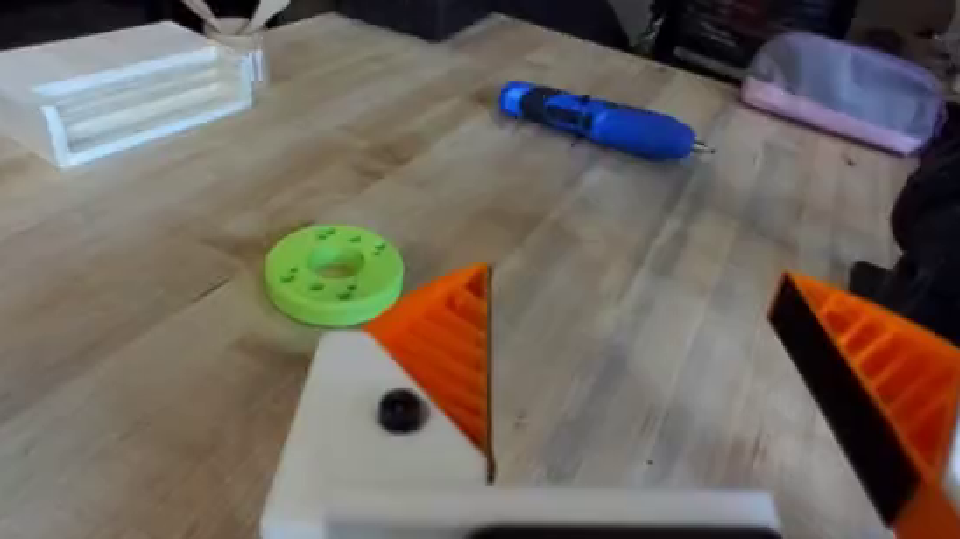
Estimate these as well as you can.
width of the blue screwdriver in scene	0.043 meters
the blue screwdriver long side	0.250 meters
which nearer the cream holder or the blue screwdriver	The cream holder
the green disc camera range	0.438 meters
